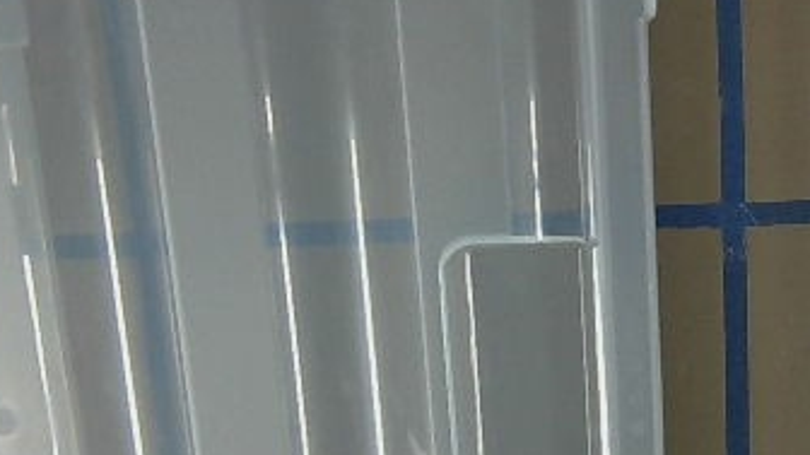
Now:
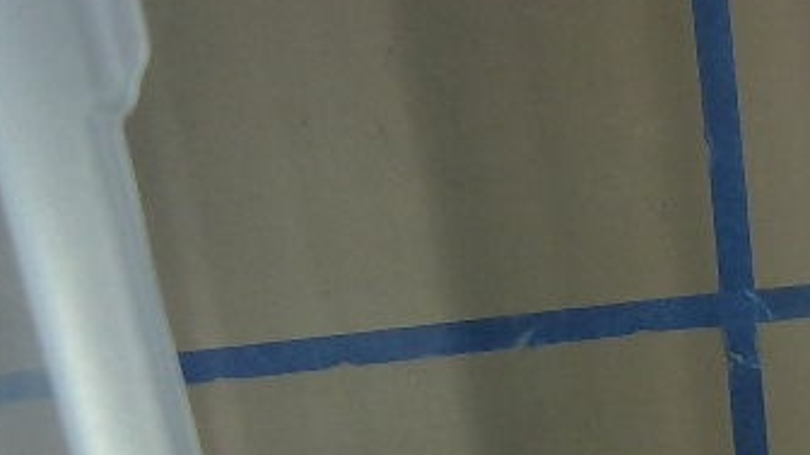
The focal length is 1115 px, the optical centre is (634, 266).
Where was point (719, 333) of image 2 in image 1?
[719, 232]
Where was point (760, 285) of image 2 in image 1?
[749, 200]
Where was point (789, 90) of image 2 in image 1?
[777, 66]
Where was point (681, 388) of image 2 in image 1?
[689, 270]
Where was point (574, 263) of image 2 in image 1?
hidden
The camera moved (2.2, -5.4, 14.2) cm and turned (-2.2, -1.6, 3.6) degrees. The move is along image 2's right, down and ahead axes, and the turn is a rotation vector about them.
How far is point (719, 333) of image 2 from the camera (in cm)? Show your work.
Match in image 1: (719, 232)
Lens distortion: small
Corrected for the turn = (719, 232) rotated by (2.2, 1.6, -3.6) degrees = (747, 183)
Disparity in y = 183 - 333 = -150 px
Pixels from centre = 183 - 266 = -83 px
Depth = (focal length * move down - pixels from centre * move ahead) / disparity = (1115 * (-5.4) - (-83) * 14.2) / (-150) = (-6021 - (-1178.6)) / (-150) = -4842.4 / (-150) = 32.3 cm
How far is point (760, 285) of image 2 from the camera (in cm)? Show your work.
Match in image 1: (749, 200)
Lens distortion: small
Corrected for the turn = (749, 200) rotated by (2.2, 1.6, -3.6) degrees = (775, 149)
Disparity in y = 149 - 285 = -136 px
Pixels from centre = 149 - 266 = -117 px
Depth = (focal length * move down - pixels from centre * move ahead) / disparity = (1115 * (-5.4) - (-117) * 14.2) / (-136) = (-6021 - (-1661.4)) / (-136) = -4359.6 / (-136) = 32.1 cm
